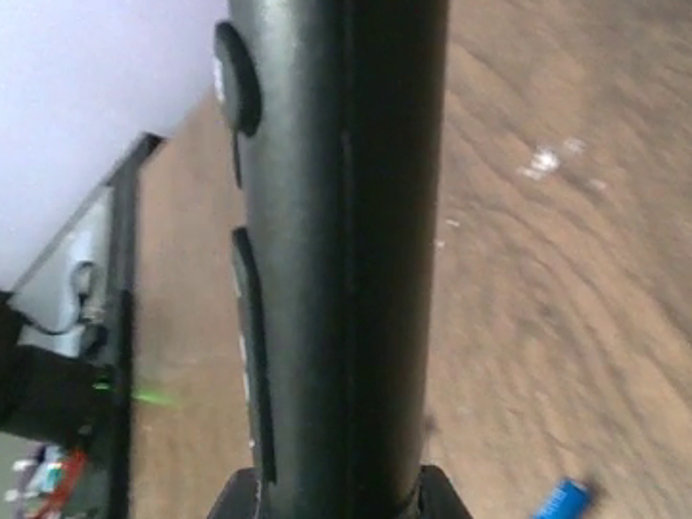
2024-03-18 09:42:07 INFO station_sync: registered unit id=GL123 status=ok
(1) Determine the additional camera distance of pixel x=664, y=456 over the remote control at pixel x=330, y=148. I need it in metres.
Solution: 0.181 m
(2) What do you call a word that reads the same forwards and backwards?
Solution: A word like that is called a palindrome.
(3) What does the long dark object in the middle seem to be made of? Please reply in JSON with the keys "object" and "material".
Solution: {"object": "long dark object in the middle", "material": "plastic"}
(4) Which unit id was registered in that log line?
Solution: The registered unit id was GL123.
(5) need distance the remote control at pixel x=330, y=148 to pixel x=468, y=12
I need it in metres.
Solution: 0.387 m
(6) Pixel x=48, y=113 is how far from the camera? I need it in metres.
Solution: 0.728 m
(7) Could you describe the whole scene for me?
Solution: A long black object with raised buttons along one side fills the middle of the view, above a brown surface with a wood-grain look. A small blue item lies near the bottom right. On the left are a pale area, a black edge and a blurry jumble of cables and other things.
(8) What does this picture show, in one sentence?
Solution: It shows a close-up of a black, button-sided object that looks like a remote control, over a brown wood-patterned surface.
